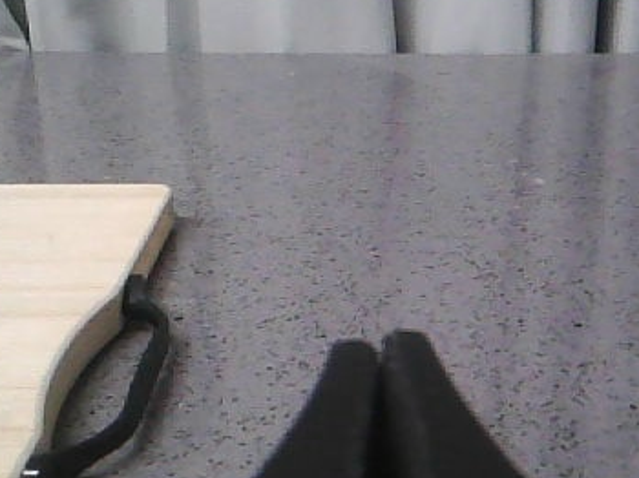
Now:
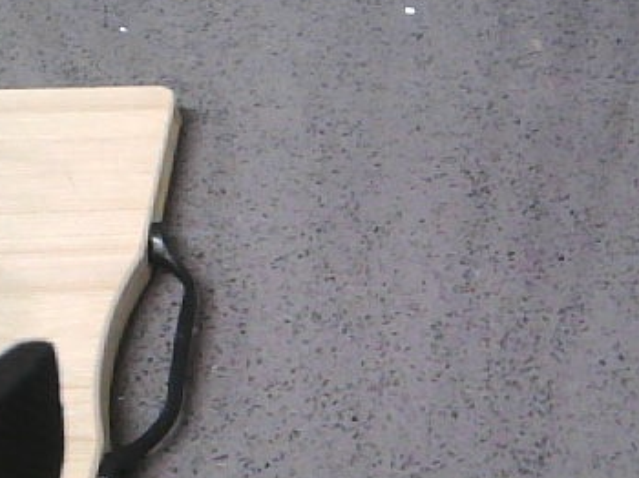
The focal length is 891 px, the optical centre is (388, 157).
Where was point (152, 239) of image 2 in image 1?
[129, 288]
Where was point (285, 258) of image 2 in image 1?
[273, 320]
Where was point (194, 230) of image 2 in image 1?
[175, 299]
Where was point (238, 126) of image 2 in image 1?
[233, 229]
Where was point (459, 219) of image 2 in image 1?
[464, 295]
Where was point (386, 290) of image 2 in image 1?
hidden
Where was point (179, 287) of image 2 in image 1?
[152, 340]
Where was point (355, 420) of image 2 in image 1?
hidden
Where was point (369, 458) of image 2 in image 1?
out of view
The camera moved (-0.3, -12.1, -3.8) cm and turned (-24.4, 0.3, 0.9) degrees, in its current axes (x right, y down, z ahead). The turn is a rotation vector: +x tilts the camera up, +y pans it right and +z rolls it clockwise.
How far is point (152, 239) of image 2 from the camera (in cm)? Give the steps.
In image 1: (129, 288)
Lens distortion: small
Corrected for the turn = (129, 288) rotated by (24.4, -0.3, -0.9) degrees = (115, -95)
Disparity in y = -95 - 239 = -334 px
Pixels from centre = -95 - 157 = -252 px
Depth = (focal length · move down - pixels from centre · move ahead) / disparity = (891 · (-12.1) - (-252) · (-3.8)) / (-334) = (-10781.1 - 957.6) / (-334) = -11738.7 / (-334) = 35.1 cm
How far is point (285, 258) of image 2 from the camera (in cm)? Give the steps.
In image 1: (273, 320)
Lens distortion: small
Corrected for the turn = (273, 320) rotated by (24.4, -0.3, -0.9) degrees = (266, -64)
Disparity in y = -64 - 258 = -322 px
Pixels from centre = -64 - 157 = -221 px
Depth = (focal length · move down - pixels from centre · move ahead) / disparity = (891 · (-12.1) - (-221) · (-3.8)) / (-322) = (-10781.1 - 839.8) / (-322) = -11620.9 / (-322) = 36.1 cm
